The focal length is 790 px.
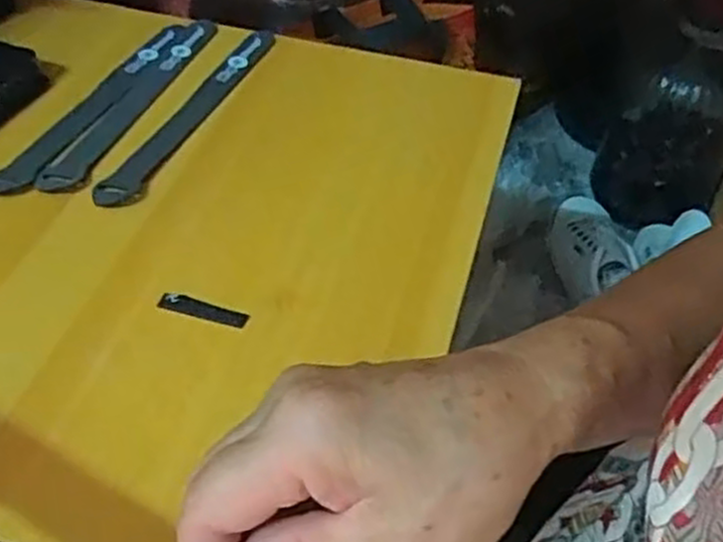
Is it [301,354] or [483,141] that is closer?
[301,354]

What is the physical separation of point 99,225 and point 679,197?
0.863 metres

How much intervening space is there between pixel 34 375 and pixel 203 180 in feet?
0.503

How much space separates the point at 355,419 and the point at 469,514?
0.040 meters

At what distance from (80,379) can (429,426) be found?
192 millimetres

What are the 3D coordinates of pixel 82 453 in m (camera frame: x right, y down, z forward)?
(-0.114, 0.074, 0.321)

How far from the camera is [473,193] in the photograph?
1.502 ft

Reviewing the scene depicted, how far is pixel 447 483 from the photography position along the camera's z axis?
8.23 inches

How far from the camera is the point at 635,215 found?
109.2 cm

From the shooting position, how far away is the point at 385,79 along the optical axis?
1.753 feet

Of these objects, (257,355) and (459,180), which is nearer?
(257,355)

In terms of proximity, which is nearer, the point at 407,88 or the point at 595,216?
the point at 407,88

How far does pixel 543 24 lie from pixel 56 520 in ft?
3.374

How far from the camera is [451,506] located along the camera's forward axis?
0.209 meters

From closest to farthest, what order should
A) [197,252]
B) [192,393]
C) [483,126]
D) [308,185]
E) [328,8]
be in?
[192,393] → [197,252] → [308,185] → [483,126] → [328,8]

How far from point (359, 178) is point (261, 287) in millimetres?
112

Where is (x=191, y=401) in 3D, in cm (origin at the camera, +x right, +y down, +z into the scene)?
(-7.5, 5.7, 34.4)

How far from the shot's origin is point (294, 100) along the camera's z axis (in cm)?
50.9

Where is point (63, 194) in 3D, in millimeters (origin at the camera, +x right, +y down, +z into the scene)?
(-163, -42, 427)

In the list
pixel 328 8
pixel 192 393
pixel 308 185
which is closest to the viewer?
pixel 192 393

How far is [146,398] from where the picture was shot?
0.342 metres

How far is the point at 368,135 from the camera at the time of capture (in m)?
0.499

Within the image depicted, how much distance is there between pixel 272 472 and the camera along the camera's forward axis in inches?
8.22
